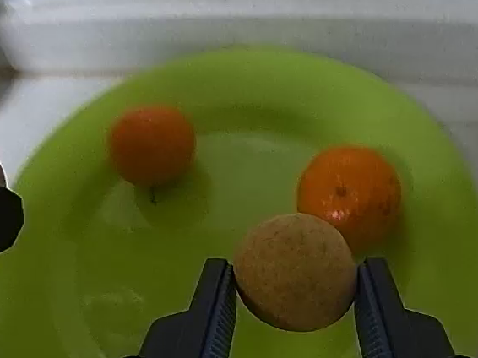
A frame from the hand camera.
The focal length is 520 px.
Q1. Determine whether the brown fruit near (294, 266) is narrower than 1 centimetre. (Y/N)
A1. N

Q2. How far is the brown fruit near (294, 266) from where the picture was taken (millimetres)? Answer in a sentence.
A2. Relative to the camera, the brown fruit near (294, 266) sits at a depth of 111 millimetres.

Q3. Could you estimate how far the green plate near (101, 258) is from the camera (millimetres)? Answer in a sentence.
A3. The green plate near (101, 258) has a depth from the camera of 221 millimetres.

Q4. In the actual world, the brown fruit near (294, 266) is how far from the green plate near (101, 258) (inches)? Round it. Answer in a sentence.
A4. The direct distance between the brown fruit near (294, 266) and the green plate near (101, 258) works out to 6 inches.

